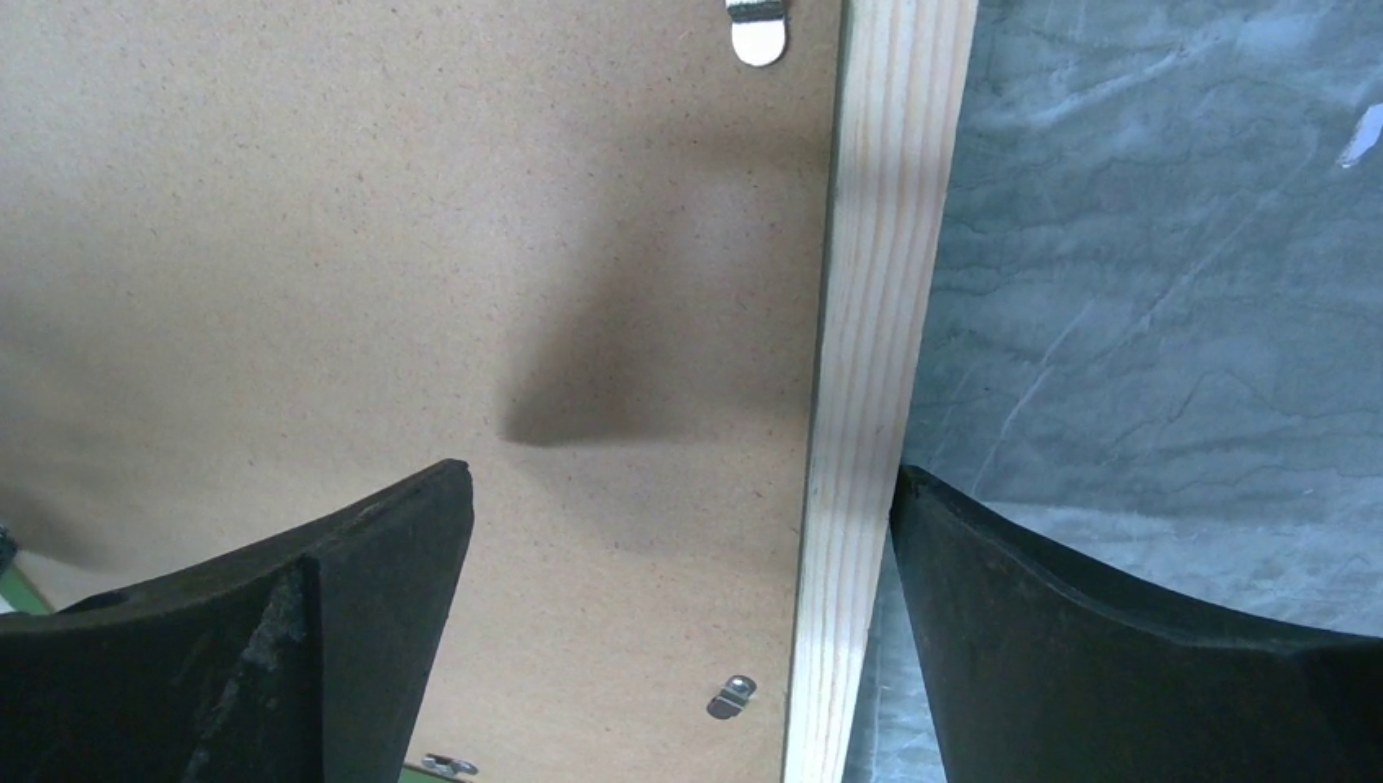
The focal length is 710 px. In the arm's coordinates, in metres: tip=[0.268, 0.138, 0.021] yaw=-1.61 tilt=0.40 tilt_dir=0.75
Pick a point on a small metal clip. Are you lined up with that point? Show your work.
Small metal clip: pixel (760, 49)
Where the gripper would land: (693, 444)
Gap right in the picture ~ 0.012 m
Gap up in the picture ~ 0.082 m
Picture right, in the arm's axes = (cos(yaw), sin(yaw)) = (cos(-1.61), sin(-1.61)) = (-0.039, -0.999)
Picture up, in the arm's axes = (-sin(yaw), cos(yaw)) = (0.999, -0.039)
Move = gap right * picture right + gap up * picture up = 0.012 * (-0.039, -0.999) + 0.082 * (0.999, -0.039) = (0.081, -0.015) m
Goal = tip + move = (0.268, 0.138) + (0.081, -0.015) = (0.349, 0.123) m
Distance to move = sqrt(0.081**2 + (-0.015)**2) = 0.082 m
Lined up (within 0.02 m)? 0.082 >= 0.02, so no
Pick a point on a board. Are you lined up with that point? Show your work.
Board: pixel (415, 232)
Where the gripper would land: (693, 444)
Gap right in the picture ~ -0.060 m
Gap up in the picture ~ 0.044 m
Picture right, in the arm's axes = (cos(yaw), sin(yaw)) = (cos(-1.61), sin(-1.61)) = (-0.039, -0.999)
Picture up, in the arm's axes = (-sin(yaw), cos(yaw)) = (0.999, -0.039)
Move = gap right * picture right + gap up * picture up = -0.060 * (-0.039, -0.999) + 0.044 * (0.999, -0.039) = (0.046, 0.058) m
Goal = tip + move = (0.268, 0.138) + (0.046, 0.058) = (0.314, 0.196) m
Distance to move = sqrt(0.046**2 + 0.058**2) = 0.074 m
Lined up (within 0.02 m)? 0.074 >= 0.02, so no
